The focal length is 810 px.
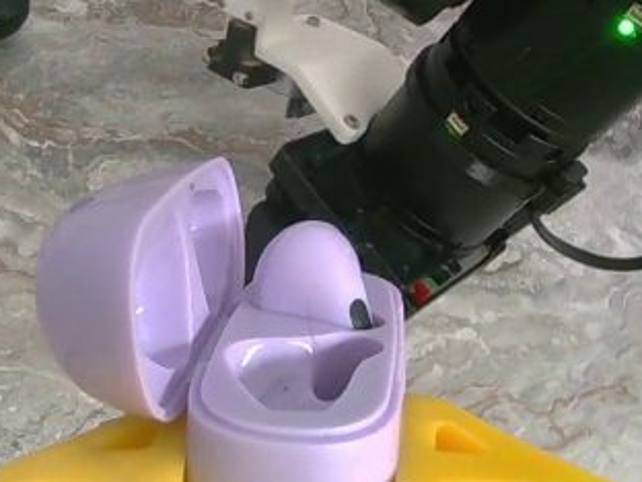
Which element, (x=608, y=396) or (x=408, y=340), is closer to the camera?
(x=408, y=340)

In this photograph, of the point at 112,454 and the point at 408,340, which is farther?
the point at 408,340

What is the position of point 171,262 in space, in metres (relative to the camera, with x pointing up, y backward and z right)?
(-0.002, -0.085, -0.016)

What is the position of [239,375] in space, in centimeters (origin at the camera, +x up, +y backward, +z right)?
(-1.3, -8.1, -0.8)

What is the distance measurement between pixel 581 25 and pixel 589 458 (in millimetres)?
240

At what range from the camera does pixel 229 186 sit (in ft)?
0.344

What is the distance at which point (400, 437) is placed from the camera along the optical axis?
77 mm

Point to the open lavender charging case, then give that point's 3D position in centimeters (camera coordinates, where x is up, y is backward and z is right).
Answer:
(299,448), at (-1.7, -7.0, -0.2)

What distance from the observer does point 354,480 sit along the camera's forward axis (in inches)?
2.82

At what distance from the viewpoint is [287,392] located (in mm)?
84

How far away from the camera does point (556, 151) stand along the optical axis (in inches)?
9.46

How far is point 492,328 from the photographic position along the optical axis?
0.405m

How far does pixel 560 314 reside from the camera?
16.83 inches

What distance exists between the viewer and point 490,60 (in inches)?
8.91

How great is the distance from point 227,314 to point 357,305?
0.64 inches

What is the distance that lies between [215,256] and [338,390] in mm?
24

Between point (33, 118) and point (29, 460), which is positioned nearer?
point (29, 460)

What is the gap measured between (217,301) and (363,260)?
0.161 metres
